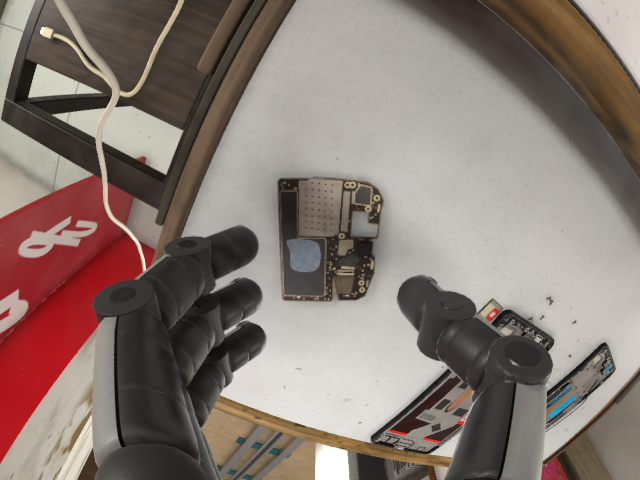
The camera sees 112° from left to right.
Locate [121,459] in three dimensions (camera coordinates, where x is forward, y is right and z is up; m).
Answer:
(0.032, -0.028, -0.031)

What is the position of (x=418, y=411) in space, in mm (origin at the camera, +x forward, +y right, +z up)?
(228, 79, -137)

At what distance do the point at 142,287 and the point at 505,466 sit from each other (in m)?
0.095

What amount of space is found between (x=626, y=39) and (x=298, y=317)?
0.215m

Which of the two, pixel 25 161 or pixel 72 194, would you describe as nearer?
pixel 72 194

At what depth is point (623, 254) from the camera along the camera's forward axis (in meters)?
0.178

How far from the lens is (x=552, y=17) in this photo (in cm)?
6.7

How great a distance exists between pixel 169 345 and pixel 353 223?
0.390 ft

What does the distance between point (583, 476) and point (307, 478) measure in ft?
5.095

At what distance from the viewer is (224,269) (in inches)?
4.28

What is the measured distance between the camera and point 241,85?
0.139 meters

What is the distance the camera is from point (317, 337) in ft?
0.650

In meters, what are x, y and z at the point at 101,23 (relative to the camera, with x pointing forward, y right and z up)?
(0.244, -0.238, 0.236)

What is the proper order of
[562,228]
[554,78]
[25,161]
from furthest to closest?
[25,161], [562,228], [554,78]

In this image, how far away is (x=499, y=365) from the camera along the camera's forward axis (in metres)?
0.078

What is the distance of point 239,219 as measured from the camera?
0.167 metres

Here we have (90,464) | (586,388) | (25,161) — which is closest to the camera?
(586,388)

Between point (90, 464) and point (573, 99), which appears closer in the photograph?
point (573, 99)

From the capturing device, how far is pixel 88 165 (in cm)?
30.8

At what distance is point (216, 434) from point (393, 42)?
1798mm

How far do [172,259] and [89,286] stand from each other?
85.4 centimetres

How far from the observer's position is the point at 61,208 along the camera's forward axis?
543mm

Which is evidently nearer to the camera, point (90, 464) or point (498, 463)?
point (498, 463)
